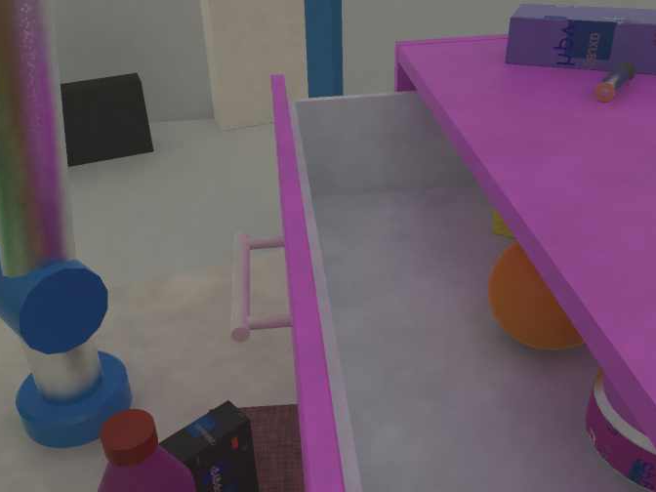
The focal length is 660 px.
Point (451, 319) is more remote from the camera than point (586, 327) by 213mm.
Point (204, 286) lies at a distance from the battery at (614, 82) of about 511mm.
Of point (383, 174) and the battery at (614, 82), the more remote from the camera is point (383, 174).
